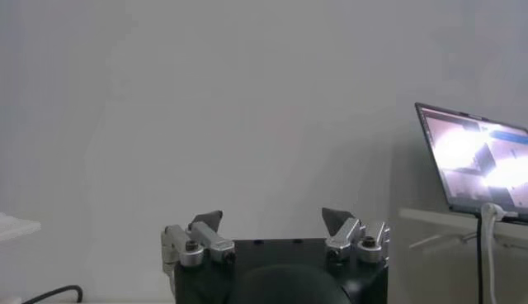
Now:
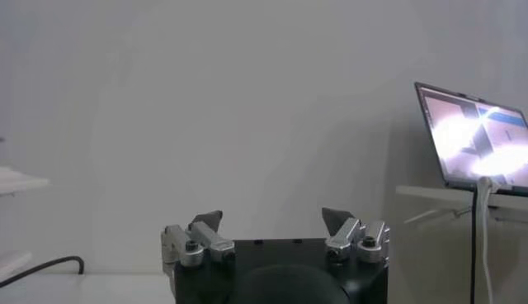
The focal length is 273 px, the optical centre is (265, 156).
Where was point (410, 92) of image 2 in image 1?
[411, 112]
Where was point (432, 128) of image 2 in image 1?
[434, 149]
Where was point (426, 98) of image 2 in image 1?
[428, 119]
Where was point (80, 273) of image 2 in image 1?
[78, 301]
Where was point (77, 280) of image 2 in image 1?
out of view
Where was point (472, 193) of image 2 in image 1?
[476, 219]
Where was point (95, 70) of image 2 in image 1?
[97, 99]
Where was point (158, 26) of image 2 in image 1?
[159, 55]
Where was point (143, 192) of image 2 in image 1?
[144, 219]
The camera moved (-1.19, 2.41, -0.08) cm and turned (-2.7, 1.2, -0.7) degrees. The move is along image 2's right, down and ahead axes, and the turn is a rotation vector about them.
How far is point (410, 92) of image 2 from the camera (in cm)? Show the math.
In image 1: (411, 112)
Lens distortion: small
Without the rotation = (411, 112) rotated by (2.7, -1.2, 0.7) degrees = (406, 101)
Disparity in y = 101 - 92 = 9 px, too small to triangulate
Depth ≈ 77.9 cm
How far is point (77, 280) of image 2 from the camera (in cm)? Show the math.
In image 1: out of view, so can't triangulate
Depth ≈ 44.5 cm
